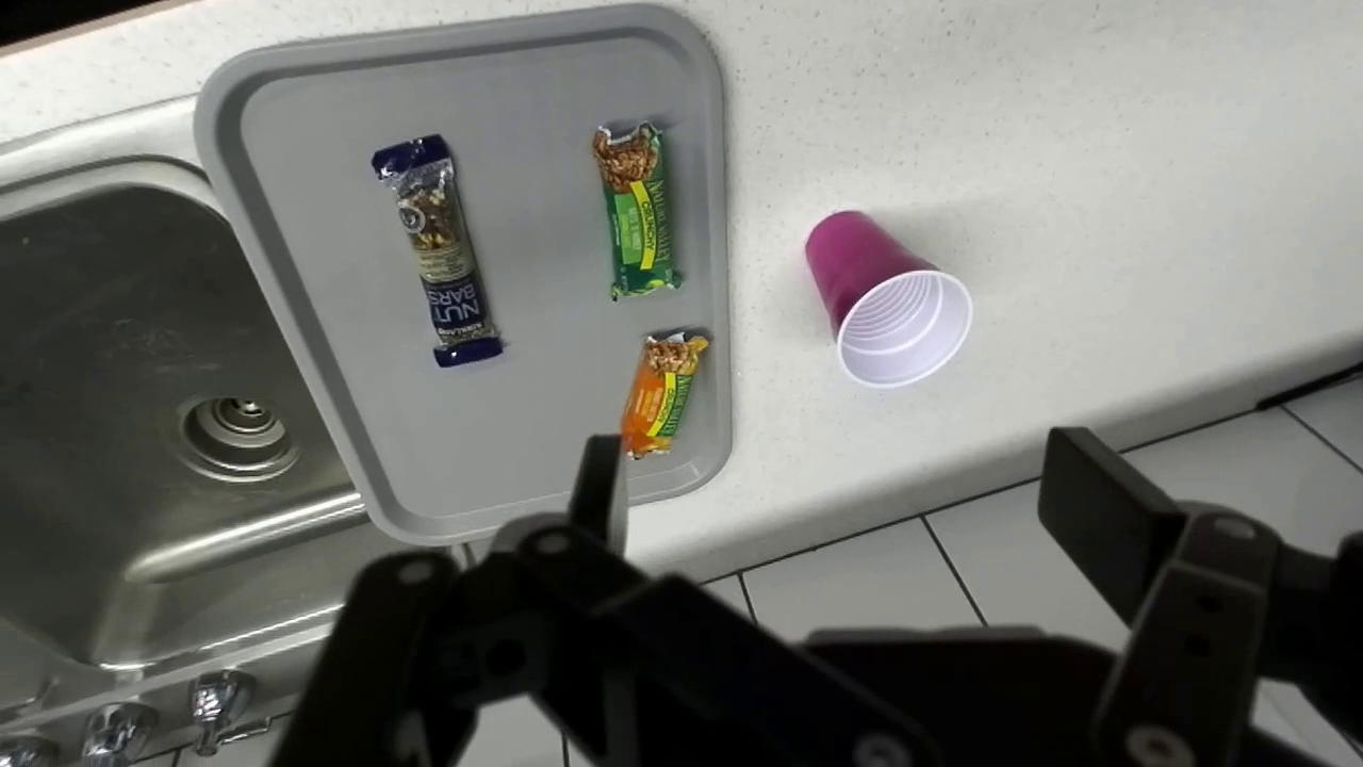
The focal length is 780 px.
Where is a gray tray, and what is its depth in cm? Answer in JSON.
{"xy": [461, 438], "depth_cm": 62.2}
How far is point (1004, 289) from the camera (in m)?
0.654
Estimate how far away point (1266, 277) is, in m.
0.711
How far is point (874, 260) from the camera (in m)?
0.504
